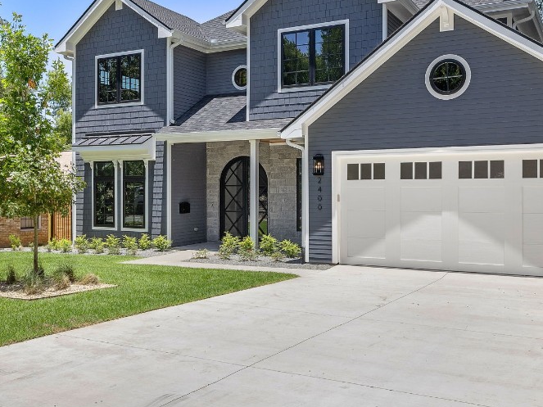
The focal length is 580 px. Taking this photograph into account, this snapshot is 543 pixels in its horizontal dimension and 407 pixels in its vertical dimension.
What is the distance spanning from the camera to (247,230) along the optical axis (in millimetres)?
17669

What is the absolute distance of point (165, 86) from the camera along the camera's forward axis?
1689 cm

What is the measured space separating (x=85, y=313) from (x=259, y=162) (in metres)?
9.52

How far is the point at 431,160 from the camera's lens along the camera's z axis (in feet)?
38.8

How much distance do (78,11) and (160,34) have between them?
334 centimetres

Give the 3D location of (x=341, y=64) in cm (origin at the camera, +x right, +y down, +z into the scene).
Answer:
(179, -356, 1478)

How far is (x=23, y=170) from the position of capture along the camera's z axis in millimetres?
9956

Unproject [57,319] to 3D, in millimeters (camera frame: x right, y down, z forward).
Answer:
(-2862, 1550, 7875)

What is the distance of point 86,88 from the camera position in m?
18.2

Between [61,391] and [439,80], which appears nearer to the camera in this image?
[61,391]

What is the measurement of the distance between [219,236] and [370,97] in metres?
7.47

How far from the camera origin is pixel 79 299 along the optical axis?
9.28 m

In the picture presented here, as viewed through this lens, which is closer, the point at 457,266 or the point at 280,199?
the point at 457,266

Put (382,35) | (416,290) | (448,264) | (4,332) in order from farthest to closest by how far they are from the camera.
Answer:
(382,35), (448,264), (416,290), (4,332)

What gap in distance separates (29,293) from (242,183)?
28.4ft

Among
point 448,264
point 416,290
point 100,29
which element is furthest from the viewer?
point 100,29

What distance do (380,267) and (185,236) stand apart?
6.76m

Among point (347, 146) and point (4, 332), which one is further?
point (347, 146)

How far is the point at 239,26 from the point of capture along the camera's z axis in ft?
52.4

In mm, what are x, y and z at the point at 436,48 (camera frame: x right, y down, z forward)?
(3279, -3075, 11496)

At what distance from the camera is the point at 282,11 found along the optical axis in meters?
15.5

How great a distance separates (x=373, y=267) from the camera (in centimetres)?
1261

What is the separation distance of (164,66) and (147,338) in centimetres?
1151
